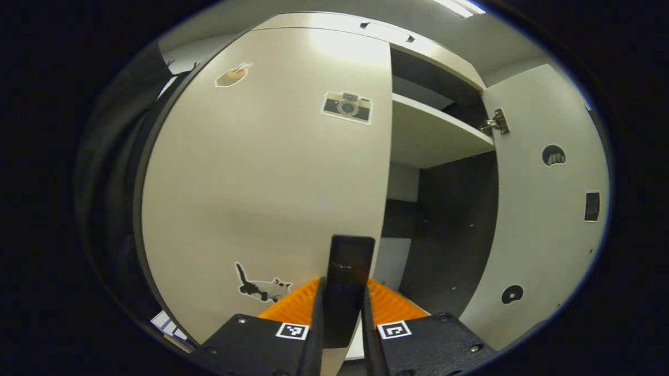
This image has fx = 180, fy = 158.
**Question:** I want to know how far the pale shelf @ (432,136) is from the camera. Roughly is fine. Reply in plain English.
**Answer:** Seen from the camera, the pale shelf @ (432,136) lies at a depth of 11 inches.

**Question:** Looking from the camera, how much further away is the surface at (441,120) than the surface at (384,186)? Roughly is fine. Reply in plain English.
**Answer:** The difference in camera distance, the surface at (441,120) minus the surface at (384,186), is 2 inches.

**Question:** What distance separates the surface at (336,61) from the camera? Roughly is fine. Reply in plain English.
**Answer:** The distance from the camera to the surface at (336,61) is 7 inches.

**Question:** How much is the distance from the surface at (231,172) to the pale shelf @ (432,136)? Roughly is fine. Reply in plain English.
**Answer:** The vector from the surface at (231,172) to the pale shelf @ (432,136) has a length of 12 inches.

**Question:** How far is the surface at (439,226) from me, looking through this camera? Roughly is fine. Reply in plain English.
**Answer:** Looking through the camera, the surface at (439,226) is about 15 inches away.

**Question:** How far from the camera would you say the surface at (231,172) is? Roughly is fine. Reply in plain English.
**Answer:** The estimated depth of the surface at (231,172) from the camera is 5 inches.

